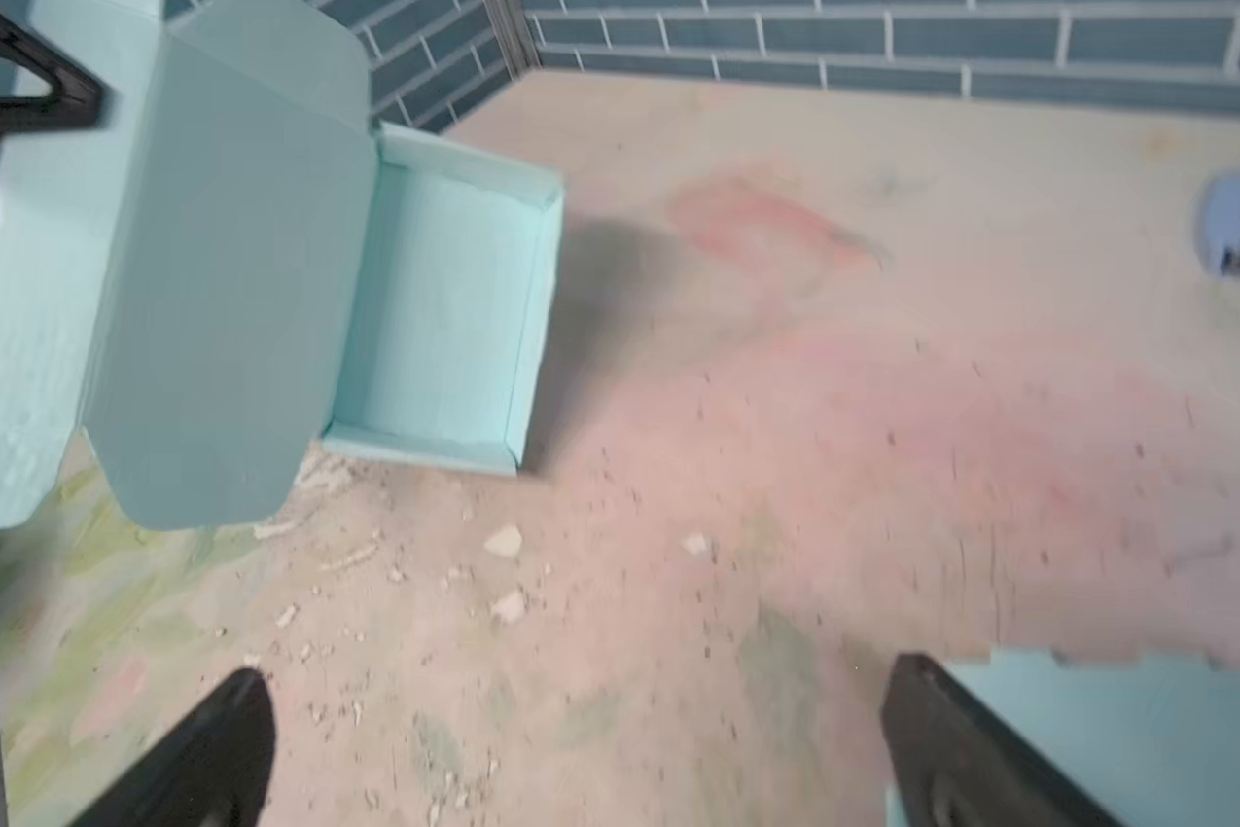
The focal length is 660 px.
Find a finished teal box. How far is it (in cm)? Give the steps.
Pixel: (253, 276)
Opposite edges: (212, 522), (321, 15)
Span in pixels = sqrt((321 - 212)^2 + (522 - 15)^2) = 519 px
Actual span ≈ 21.2 cm
Distance from the camera = focal length * actual span / span in pixels = 660 * 21.2 / 519 = 27.0 cm
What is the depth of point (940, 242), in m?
0.407
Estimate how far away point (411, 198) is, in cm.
37.0
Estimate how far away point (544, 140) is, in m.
0.697
